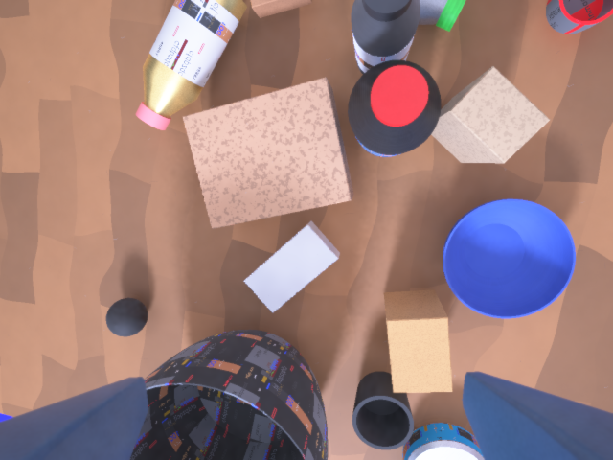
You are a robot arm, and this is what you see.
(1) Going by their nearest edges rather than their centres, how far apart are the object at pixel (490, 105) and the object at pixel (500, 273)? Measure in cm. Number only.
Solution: 3.7
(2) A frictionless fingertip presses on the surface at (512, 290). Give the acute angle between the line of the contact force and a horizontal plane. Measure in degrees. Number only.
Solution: 48
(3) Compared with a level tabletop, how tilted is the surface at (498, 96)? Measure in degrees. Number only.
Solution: 0
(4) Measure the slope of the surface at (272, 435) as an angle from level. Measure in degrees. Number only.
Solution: 0
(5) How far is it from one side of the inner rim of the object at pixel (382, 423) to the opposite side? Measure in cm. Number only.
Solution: 5.1
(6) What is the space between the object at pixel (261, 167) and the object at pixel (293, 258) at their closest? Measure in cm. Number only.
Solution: 1.7
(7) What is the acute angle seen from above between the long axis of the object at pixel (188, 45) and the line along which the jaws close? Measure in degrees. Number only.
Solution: 55
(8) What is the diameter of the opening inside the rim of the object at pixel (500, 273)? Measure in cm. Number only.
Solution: 10.3
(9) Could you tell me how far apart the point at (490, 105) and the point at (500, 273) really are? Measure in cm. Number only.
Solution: 19.0
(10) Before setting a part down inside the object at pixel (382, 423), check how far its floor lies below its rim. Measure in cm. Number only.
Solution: 4.4
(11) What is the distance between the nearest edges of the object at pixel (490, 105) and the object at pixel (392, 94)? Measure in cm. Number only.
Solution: 0.5
